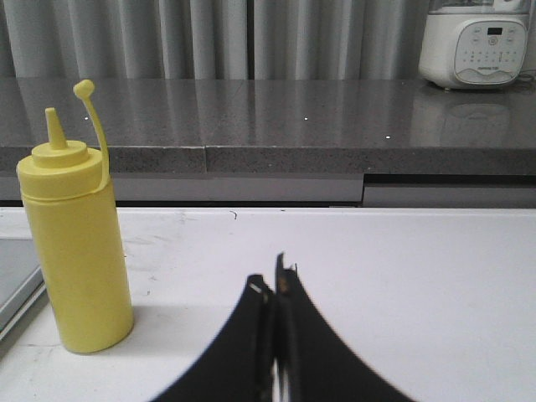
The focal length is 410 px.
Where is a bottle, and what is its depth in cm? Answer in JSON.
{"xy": [64, 177], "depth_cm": 29.2}
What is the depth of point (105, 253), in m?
0.33
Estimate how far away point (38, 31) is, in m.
1.12
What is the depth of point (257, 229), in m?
0.55
